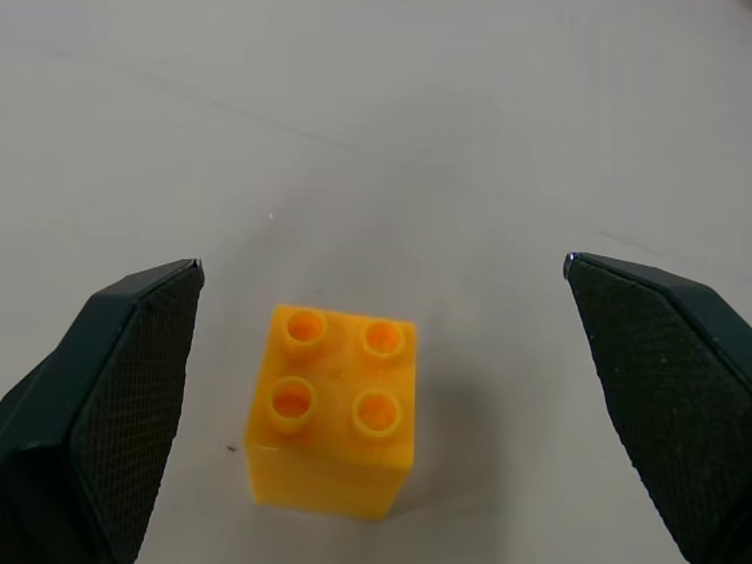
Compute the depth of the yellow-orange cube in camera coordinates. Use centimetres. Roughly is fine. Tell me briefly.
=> Depth: 11 centimeters.
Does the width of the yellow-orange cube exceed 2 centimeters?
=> yes
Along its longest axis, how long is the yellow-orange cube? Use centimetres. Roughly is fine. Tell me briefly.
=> Estimated 5 centimeters.
